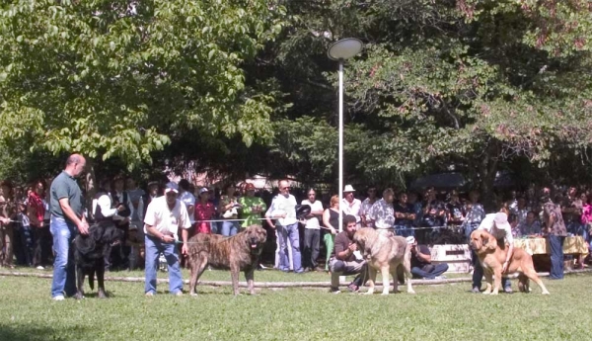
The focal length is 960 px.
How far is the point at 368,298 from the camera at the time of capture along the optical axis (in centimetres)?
1407

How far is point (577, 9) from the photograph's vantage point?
21.2 m

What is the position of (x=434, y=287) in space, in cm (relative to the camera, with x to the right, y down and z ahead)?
(256, 215, 1767)

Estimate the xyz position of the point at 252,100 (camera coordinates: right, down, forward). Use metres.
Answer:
(-0.92, -1.47, 20.09)

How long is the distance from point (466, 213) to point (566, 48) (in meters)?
4.27

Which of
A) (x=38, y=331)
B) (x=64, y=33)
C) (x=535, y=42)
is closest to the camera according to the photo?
(x=38, y=331)

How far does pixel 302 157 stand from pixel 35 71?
22.2ft

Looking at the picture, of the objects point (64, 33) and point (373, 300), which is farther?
point (64, 33)

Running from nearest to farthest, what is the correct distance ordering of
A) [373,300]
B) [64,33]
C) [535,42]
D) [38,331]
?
1. [38,331]
2. [373,300]
3. [64,33]
4. [535,42]

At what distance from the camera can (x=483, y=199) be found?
77.3ft

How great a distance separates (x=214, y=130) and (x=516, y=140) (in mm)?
6515

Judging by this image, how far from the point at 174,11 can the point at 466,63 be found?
24.2 ft

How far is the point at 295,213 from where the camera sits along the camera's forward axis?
20828mm

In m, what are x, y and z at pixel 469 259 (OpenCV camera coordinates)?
(3.82, 1.96, 21.11)

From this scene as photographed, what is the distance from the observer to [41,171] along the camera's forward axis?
947 inches

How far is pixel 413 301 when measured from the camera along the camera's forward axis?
44.3 ft

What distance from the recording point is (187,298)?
1366 cm

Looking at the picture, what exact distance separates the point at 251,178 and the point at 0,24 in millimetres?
8922

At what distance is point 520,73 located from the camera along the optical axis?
872 inches

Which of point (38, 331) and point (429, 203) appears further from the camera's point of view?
point (429, 203)

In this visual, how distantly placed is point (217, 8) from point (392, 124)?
558cm

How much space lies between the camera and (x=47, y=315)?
10.9 meters
